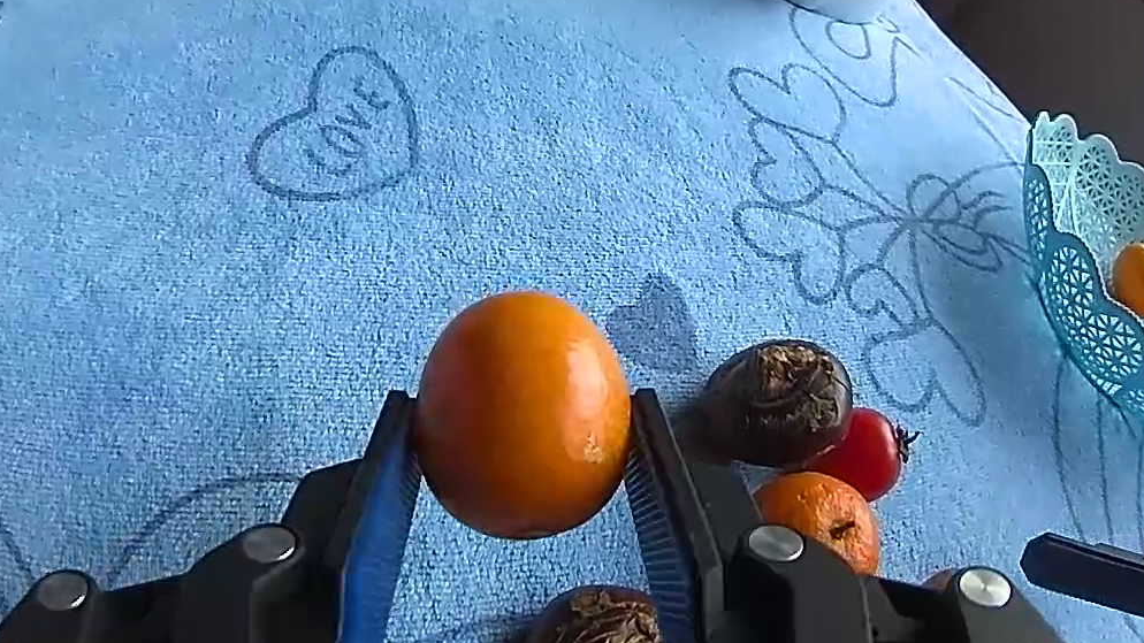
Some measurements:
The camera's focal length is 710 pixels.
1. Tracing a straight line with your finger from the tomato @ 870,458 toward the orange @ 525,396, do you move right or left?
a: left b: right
a: left
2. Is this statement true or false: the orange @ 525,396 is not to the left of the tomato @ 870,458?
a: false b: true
a: false
